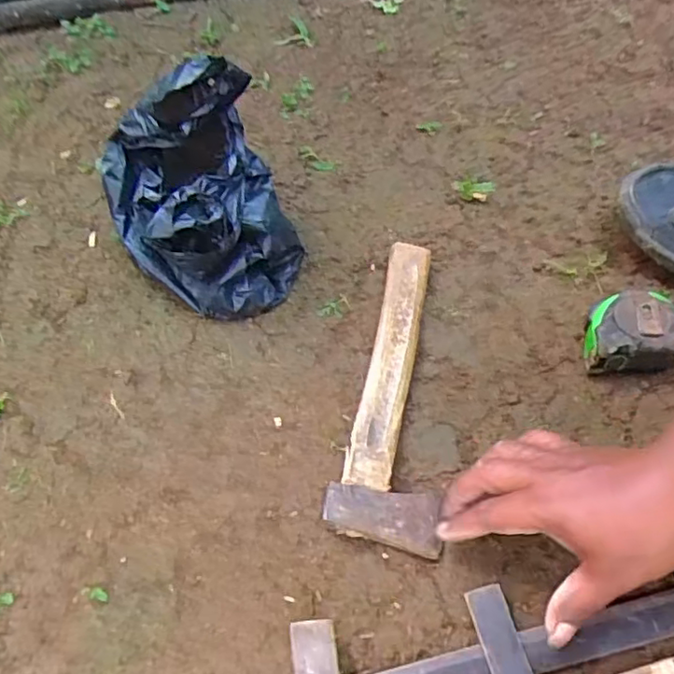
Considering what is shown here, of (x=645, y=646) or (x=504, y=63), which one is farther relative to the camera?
(x=504, y=63)

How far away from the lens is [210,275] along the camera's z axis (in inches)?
20.84

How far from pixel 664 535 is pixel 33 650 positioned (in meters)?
0.416

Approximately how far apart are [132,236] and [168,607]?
31.5 centimetres

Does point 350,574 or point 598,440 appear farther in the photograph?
point 598,440

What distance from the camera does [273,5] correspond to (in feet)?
2.910

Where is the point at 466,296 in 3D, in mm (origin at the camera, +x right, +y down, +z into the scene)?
(120, -38, 569)

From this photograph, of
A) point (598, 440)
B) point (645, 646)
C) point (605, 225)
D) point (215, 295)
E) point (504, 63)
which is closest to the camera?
point (645, 646)

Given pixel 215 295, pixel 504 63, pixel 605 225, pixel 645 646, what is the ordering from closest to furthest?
pixel 645 646
pixel 215 295
pixel 605 225
pixel 504 63

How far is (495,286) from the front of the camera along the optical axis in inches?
22.58

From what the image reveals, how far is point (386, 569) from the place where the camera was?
0.444m

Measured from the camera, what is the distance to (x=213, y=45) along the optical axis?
803 mm

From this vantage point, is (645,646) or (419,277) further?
(419,277)

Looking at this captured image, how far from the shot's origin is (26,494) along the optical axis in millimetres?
478

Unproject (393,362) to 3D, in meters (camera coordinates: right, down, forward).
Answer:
(0.048, 0.022, 0.516)

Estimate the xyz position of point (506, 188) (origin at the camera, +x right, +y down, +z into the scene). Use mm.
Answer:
(177, -156, 641)

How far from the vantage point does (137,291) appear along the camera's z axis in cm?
58.6

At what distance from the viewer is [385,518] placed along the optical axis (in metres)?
0.447

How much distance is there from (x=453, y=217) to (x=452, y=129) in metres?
0.141

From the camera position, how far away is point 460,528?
1.352 feet

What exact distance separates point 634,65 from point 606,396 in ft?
1.547

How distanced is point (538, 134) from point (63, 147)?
0.548m

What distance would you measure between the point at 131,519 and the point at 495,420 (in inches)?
11.68
